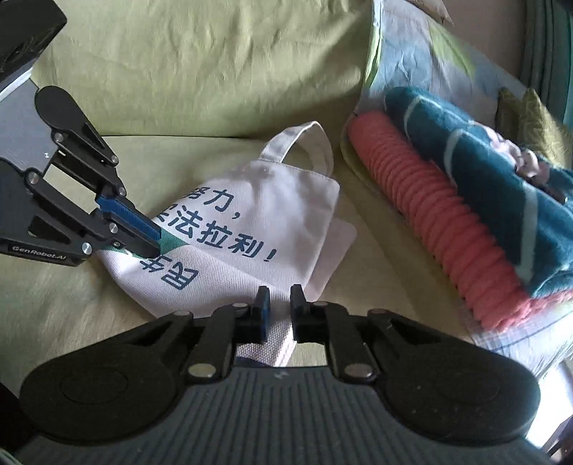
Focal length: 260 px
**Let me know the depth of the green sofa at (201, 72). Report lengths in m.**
~0.475 m

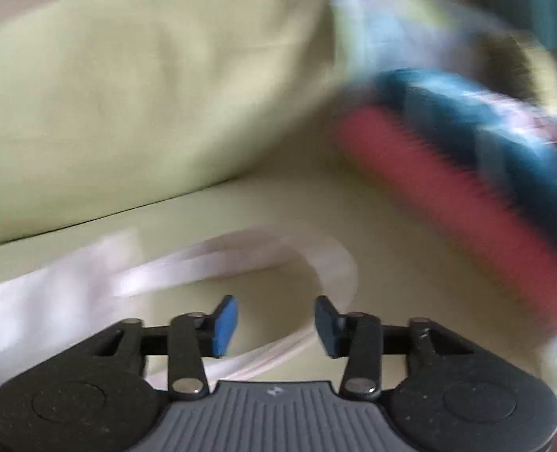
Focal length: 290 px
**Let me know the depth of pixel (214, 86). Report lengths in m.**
~0.449 m

